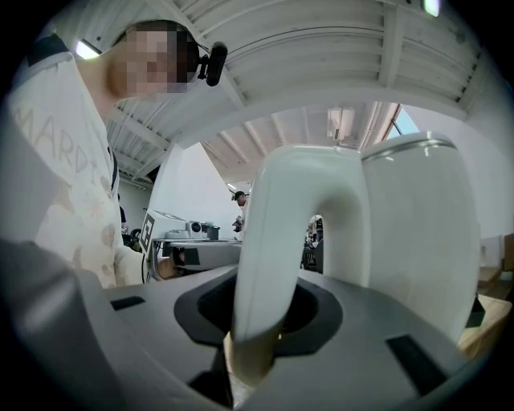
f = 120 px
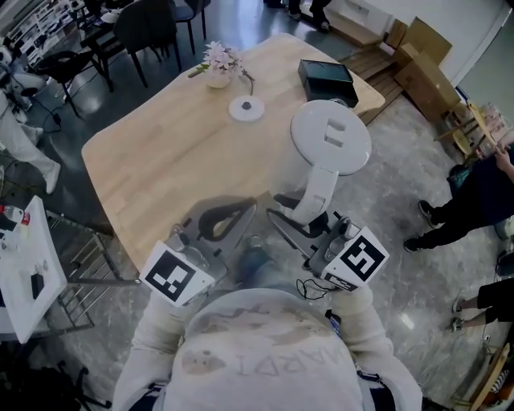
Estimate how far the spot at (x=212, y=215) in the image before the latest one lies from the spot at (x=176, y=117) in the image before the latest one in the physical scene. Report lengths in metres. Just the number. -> 2.63
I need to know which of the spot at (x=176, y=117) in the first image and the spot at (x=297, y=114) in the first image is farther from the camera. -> spot at (x=297, y=114) in the first image
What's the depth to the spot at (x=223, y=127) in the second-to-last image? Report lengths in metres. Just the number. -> 1.65
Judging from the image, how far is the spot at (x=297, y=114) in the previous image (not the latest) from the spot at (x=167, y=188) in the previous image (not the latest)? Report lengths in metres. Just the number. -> 5.54
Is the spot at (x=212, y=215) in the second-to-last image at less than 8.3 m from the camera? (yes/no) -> yes
